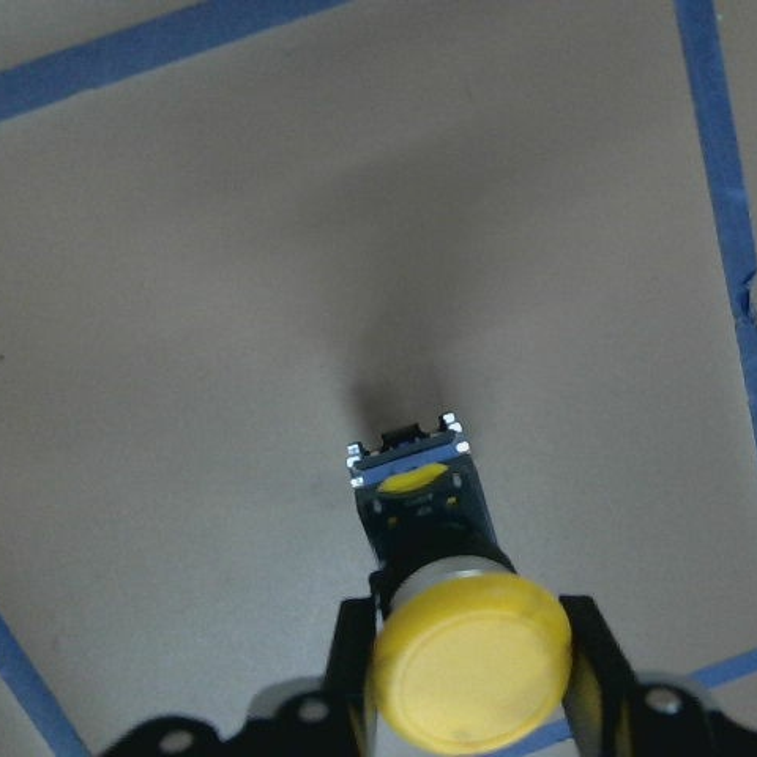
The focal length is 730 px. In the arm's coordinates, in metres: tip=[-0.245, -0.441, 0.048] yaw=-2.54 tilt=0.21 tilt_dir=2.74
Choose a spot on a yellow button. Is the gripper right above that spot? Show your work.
Yellow button: at (469, 660)
Where the gripper would land: (465, 642)
Gap right in the image ~ -0.003 m
Gap up in the image ~ 0.012 m, after correcting for the viewing angle (in raw pixels, the point is below the landing spot)
Image right, in the arm's axes = (cos(yaw), sin(yaw)) = (cos(-2.54), sin(-2.54)) = (-0.824, -0.566)
Image up, in the arm's axes = (-sin(yaw), cos(yaw)) = (0.566, -0.824)
Move = gap right * image right + gap up * image up = -0.003 * (-0.824, -0.566) + 0.012 * (0.566, -0.824) = (0.009, -0.008) m
Target = tip + move = (-0.245, -0.441) + (0.009, -0.008) = (-0.236, -0.449) m
Distance to move = sqrt(0.009**2 + (-0.008)**2) = 0.012 m
Lined up (within 0.02 m)? 0.012 < 0.02, so yes
